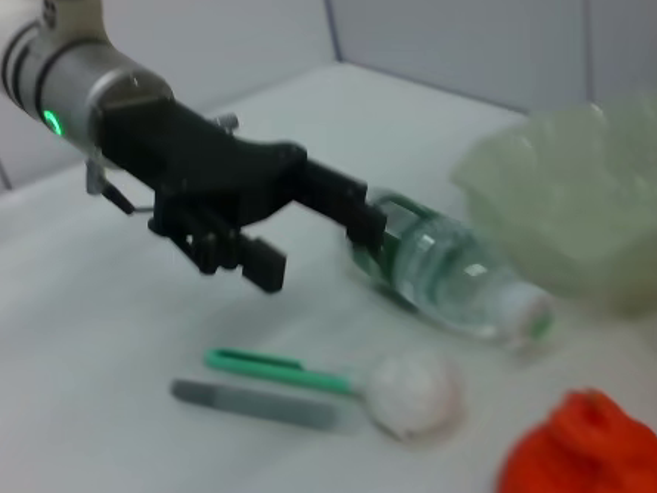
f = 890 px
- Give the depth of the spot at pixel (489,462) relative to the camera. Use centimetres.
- Around 44.7 cm.
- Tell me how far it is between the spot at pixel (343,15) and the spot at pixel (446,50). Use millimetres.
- 180 mm
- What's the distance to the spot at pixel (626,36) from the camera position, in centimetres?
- The camera is 67.8 cm from the spot at pixel (626,36).
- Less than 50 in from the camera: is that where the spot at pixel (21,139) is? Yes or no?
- yes
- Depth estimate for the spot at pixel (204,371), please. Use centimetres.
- 57.0 cm or so.
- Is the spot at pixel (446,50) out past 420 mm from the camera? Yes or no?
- yes
